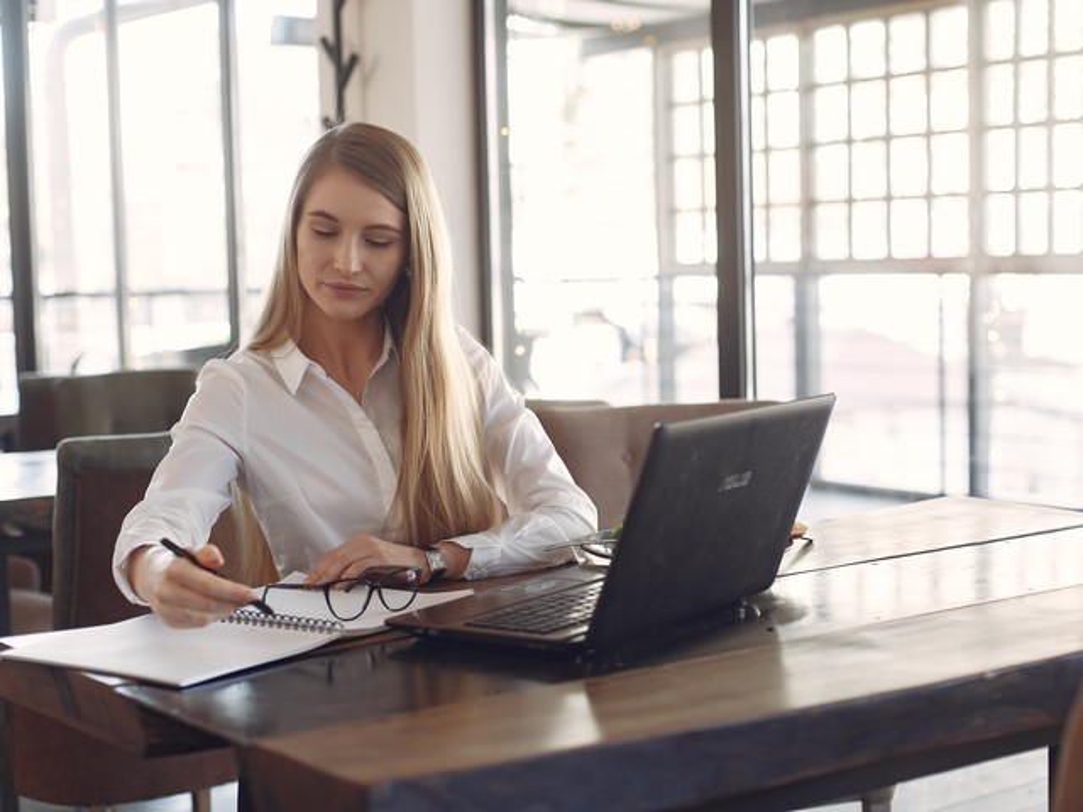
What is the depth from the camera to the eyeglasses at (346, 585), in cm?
172.7
